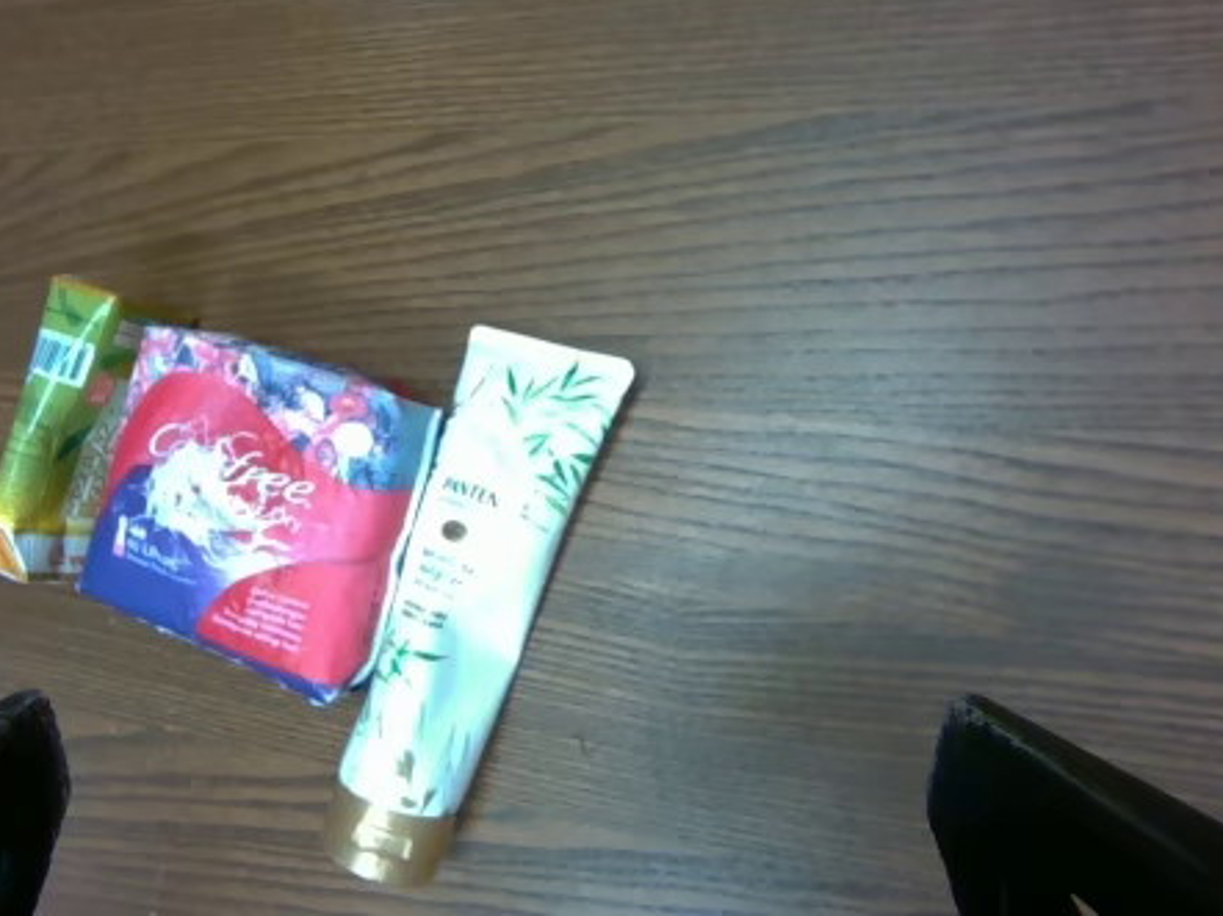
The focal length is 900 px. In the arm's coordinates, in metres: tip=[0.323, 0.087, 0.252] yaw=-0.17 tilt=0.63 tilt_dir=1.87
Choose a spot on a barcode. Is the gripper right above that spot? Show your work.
Barcode: at (62, 352)
Spot straight below the gripper: (710, 588)
Offset right in the picture ~ -0.264 m
Offset up in the picture ~ 0.095 m
Picture right, in the arm's axes = (cos(yaw), sin(yaw)) = (cos(-0.17), sin(-0.17)) = (0.986, -0.169)
Picture up, in the arm's axes = (-sin(yaw), cos(yaw)) = (0.169, 0.986)
Move = offset right * picture right + offset up * picture up = -0.264 * (0.986, -0.169) + 0.095 * (0.169, 0.986) = (-0.244, 0.138) m
New position = tip + move = (0.323, 0.087) + (-0.244, 0.138) = (0.079, 0.225) m
Distance to move = sqrt((-0.244)**2 + 0.138**2) = 0.280 m
Lined up (within 0.02 m)? 0.280 >= 0.02, so no
